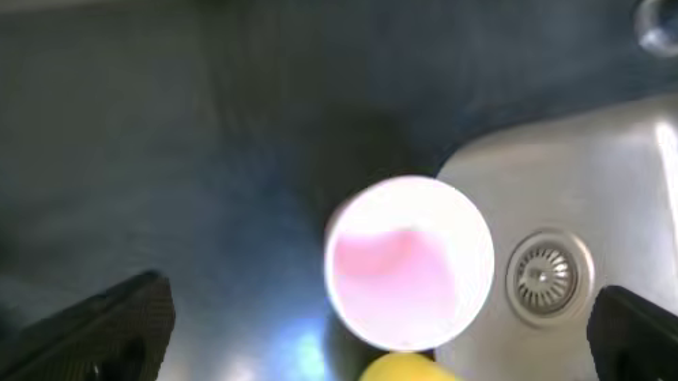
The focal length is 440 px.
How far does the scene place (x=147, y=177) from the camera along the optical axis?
0.251 m

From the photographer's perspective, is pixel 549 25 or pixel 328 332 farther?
pixel 549 25

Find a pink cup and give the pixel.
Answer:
(407, 260)

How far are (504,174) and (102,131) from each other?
255 millimetres

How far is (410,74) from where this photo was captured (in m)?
0.287

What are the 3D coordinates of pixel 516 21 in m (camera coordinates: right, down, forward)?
(0.128, -0.122, 0.306)

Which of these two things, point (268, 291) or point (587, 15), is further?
point (587, 15)

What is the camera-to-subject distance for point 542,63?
1.021ft

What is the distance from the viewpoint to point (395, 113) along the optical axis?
0.285 metres

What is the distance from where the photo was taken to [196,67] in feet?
0.837

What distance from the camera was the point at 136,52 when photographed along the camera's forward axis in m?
0.248

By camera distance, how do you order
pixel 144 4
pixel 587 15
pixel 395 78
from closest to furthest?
pixel 144 4, pixel 395 78, pixel 587 15

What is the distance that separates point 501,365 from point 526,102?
186 mm

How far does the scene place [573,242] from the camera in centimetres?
32.2

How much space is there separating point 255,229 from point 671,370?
8.87 inches

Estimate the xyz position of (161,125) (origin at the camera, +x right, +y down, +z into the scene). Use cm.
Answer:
(-10.0, -3.7, 25.2)

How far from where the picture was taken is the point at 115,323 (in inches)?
3.45
